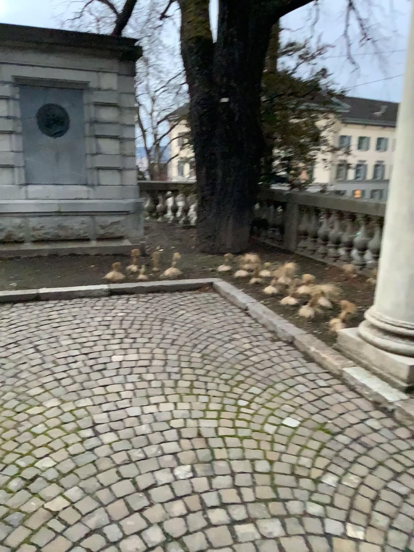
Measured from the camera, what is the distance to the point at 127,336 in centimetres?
384

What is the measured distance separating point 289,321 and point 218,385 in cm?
132

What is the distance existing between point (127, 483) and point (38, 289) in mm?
3230

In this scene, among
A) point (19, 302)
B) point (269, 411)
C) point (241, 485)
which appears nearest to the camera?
point (241, 485)

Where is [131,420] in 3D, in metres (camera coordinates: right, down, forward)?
(-0.43, 0.87, 2.62)

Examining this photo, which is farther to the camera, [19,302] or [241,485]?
[19,302]

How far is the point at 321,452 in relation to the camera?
7.97 feet

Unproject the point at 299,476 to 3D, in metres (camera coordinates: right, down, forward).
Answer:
(0.46, 1.01, 2.23)

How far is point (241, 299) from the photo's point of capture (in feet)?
15.6

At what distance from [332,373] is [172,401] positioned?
47.6 inches

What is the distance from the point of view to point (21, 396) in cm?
283

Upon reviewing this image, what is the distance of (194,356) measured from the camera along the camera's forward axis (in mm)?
3535

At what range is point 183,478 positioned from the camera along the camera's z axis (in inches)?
85.3

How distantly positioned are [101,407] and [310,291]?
247cm

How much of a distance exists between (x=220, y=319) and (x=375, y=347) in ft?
5.04

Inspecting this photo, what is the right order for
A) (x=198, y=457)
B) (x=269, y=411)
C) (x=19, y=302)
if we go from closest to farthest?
(x=198, y=457) → (x=269, y=411) → (x=19, y=302)

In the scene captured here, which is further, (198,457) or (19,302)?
(19,302)

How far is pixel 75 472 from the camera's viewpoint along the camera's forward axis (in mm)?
2174

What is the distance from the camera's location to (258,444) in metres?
2.46

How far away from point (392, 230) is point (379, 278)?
1.14 ft

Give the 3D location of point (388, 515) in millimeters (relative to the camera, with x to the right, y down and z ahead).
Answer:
(809, 1092, 2027)

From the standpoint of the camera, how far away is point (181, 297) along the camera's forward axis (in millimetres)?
4938
